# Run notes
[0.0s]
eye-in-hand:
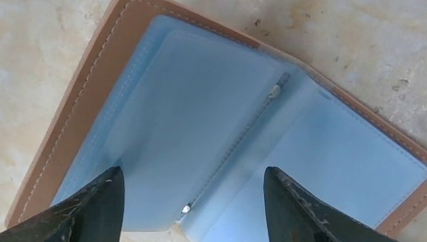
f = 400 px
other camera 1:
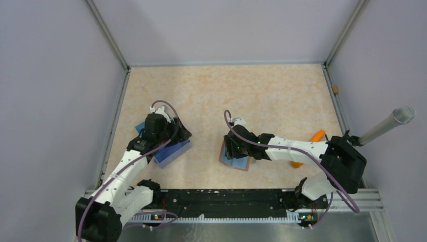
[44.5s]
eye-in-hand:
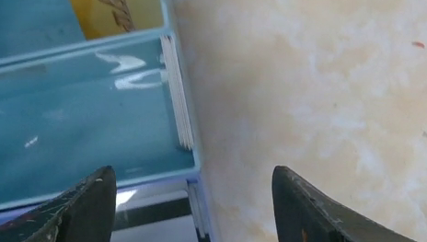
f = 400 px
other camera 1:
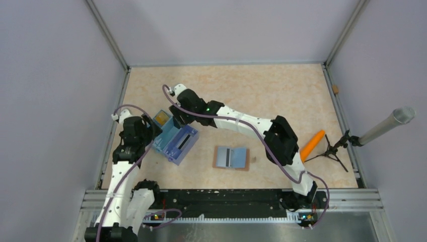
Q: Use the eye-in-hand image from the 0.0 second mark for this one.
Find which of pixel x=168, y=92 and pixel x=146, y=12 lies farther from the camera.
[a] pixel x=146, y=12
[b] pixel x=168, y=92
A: b
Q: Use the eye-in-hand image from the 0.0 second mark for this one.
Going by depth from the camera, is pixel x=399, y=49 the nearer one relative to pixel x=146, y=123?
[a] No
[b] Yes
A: a
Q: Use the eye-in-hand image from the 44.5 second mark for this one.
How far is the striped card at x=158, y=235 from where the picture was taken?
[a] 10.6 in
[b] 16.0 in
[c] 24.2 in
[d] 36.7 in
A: a
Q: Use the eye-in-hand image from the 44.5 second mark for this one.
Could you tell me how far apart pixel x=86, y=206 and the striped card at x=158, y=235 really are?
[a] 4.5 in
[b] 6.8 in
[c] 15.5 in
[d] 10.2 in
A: b
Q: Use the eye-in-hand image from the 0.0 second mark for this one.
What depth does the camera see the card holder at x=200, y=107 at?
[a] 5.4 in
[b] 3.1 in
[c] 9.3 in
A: a
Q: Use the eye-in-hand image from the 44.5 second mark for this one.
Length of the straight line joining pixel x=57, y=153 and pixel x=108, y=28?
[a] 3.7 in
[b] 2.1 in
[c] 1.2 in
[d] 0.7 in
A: a
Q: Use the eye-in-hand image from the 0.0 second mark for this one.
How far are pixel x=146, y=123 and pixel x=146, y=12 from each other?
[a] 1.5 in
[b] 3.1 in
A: a
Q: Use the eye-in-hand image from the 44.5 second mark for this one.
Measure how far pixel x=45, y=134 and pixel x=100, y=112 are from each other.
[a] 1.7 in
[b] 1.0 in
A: a
